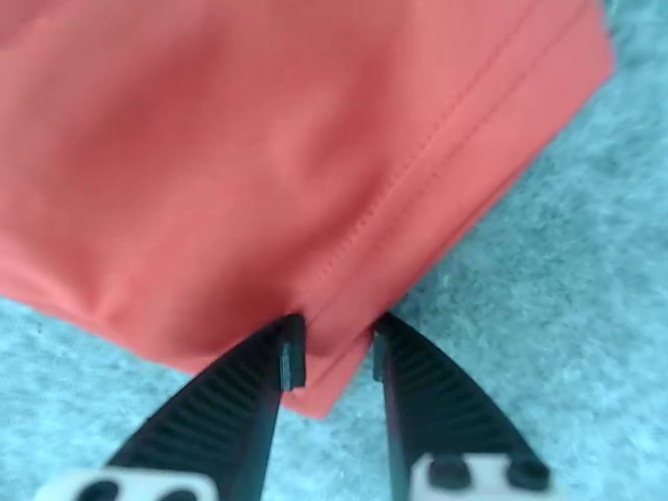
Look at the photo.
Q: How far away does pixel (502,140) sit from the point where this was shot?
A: 10.1cm.
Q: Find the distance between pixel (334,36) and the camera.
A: 9.5cm.
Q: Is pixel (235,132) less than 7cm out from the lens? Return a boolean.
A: False
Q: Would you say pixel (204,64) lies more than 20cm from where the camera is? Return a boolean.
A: False
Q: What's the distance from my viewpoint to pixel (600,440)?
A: 14.5cm.
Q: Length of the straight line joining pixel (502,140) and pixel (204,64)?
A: 6.4cm.
